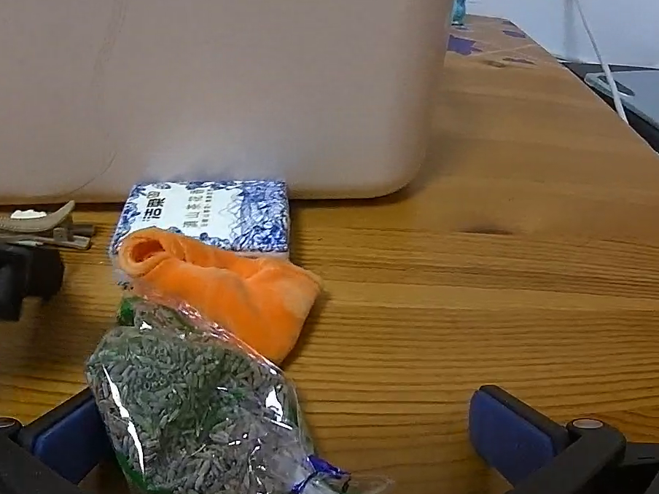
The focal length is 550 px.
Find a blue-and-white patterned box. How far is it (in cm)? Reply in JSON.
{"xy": [241, 217], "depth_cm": 19.8}
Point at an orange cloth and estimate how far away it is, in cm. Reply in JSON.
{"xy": [262, 299], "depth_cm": 15.5}
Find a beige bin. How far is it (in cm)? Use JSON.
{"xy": [87, 65], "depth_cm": 18.7}
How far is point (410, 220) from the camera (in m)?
0.24
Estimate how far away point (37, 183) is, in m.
0.23
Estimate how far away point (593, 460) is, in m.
0.08
